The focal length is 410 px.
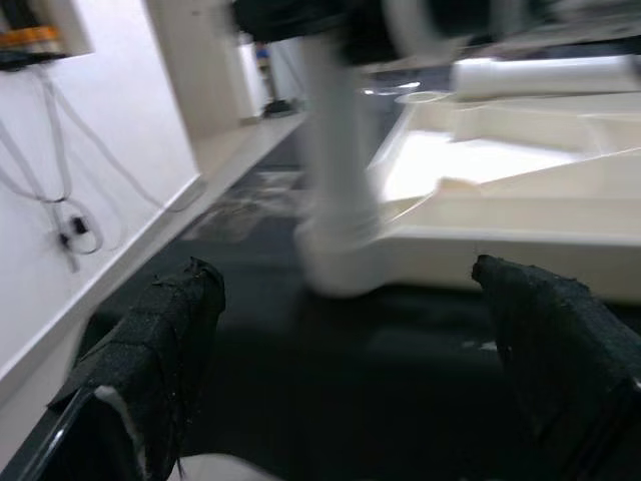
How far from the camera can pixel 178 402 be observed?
0.247 ft

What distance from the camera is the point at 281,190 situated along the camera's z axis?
439 millimetres

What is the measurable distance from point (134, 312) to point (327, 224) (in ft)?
0.563

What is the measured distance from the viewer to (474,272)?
10.7cm

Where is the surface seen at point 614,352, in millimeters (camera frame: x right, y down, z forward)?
(45, 17, 61)

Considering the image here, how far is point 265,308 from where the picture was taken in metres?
0.263

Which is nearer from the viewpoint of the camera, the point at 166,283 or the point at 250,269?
the point at 166,283

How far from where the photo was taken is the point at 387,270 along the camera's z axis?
25.4 centimetres

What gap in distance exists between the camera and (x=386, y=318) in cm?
23.8

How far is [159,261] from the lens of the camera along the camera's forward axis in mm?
349

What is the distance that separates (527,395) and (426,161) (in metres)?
0.360

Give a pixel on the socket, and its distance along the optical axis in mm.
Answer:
(340, 266), 249 mm

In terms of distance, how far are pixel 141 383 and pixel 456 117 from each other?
46.4 cm

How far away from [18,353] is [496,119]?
135.7 centimetres

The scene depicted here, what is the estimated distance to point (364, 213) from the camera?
236 millimetres

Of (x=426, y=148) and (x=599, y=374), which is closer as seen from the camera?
(x=599, y=374)

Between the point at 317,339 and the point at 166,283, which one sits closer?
the point at 166,283

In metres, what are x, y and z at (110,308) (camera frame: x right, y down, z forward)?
(-0.154, 0.048, 0.296)
